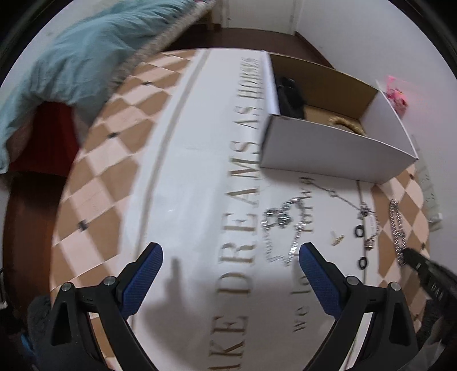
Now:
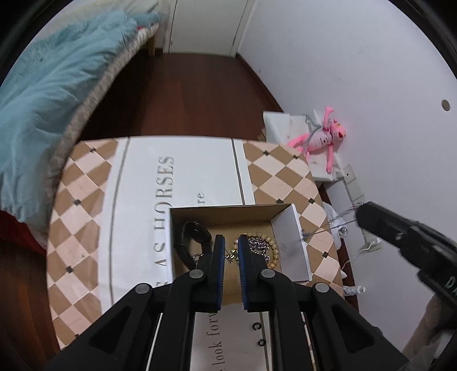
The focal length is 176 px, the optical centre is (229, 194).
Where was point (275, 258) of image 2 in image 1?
hidden
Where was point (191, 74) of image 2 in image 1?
[253, 45]
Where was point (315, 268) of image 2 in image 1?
[405, 185]
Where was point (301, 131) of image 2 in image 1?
hidden
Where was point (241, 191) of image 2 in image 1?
hidden
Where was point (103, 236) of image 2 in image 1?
[173, 101]
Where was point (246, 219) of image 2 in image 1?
[338, 101]
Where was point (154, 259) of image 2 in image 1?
[236, 120]
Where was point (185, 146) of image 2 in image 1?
hidden
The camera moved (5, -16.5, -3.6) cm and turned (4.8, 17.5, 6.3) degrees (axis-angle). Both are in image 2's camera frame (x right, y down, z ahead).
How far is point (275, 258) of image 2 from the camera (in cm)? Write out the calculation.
Same point in image 1: hidden, so can't triangulate
Depth ≈ 26.9 cm
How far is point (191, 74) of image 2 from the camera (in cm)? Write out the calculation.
Same point in image 1: (253, 45)
Lens distortion: too large to triangulate
Depth ≈ 131.5 cm
